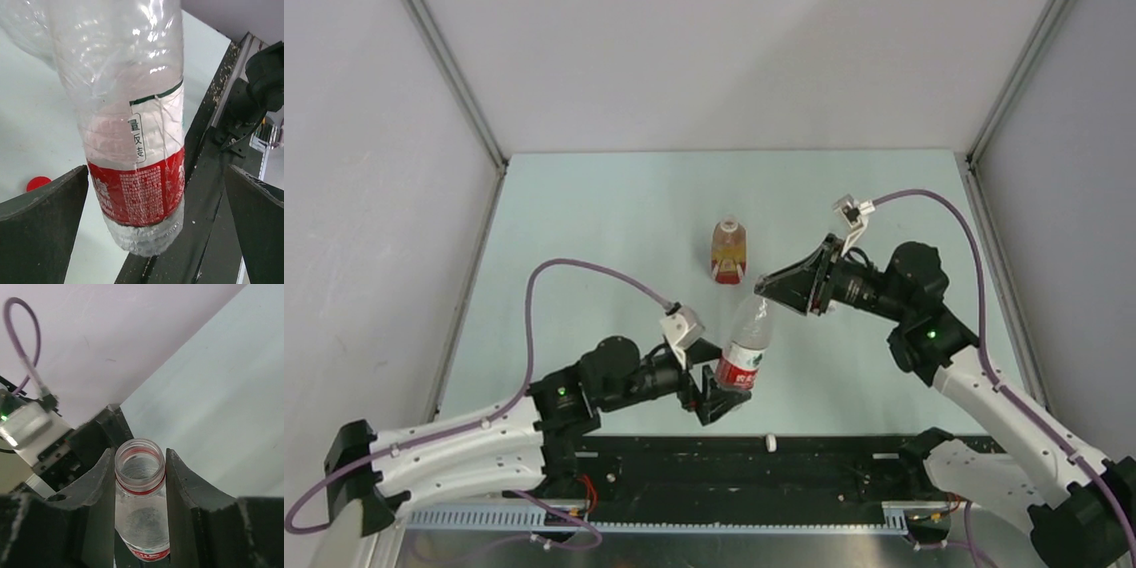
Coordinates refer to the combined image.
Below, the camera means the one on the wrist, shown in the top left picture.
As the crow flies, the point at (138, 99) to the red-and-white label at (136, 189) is 5.0 cm.
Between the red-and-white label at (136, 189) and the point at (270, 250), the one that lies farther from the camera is the red-and-white label at (136, 189).
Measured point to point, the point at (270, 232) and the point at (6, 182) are 30.9 cm apart.
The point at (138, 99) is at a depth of 10.2 cm.
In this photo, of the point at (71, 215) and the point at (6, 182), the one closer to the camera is the point at (71, 215).
